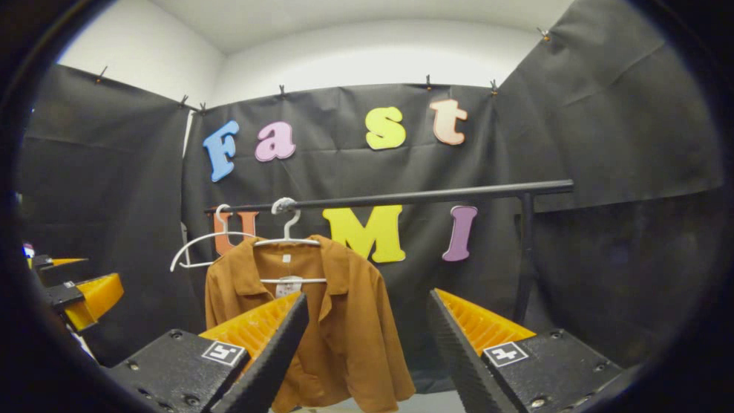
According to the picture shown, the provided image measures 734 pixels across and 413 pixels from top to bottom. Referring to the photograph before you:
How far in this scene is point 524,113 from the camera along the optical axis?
0.860 meters

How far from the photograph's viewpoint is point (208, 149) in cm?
111.7

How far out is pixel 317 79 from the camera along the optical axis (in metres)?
1.640

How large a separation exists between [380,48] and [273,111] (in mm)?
1274

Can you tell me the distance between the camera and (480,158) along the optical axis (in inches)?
41.36

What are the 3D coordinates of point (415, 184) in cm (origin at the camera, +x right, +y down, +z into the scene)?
(22.1, -11.3, 107.4)

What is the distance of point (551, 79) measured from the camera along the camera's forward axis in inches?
24.03

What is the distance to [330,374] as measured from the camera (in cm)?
44.3

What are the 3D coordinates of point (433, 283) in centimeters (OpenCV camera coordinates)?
(30.5, 40.1, 101.7)

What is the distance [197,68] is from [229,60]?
0.484 metres

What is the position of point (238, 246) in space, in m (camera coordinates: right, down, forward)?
(-0.265, 0.096, 0.439)

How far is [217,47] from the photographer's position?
163.0 centimetres

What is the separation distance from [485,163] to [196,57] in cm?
255.4

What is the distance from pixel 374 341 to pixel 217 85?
256.6 centimetres

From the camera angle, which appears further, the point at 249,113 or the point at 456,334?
the point at 249,113

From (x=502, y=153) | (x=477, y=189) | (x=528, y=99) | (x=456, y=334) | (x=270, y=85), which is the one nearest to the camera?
(x=456, y=334)

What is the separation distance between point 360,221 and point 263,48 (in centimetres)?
228.0

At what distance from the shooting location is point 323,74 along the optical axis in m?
1.647

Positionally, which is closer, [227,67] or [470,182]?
[470,182]

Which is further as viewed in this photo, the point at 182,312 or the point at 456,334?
the point at 182,312

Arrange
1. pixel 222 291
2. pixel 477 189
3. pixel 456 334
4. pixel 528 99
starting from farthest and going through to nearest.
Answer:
pixel 528 99, pixel 222 291, pixel 477 189, pixel 456 334

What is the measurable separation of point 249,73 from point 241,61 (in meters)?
0.331

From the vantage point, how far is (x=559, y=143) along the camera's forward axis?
0.661m
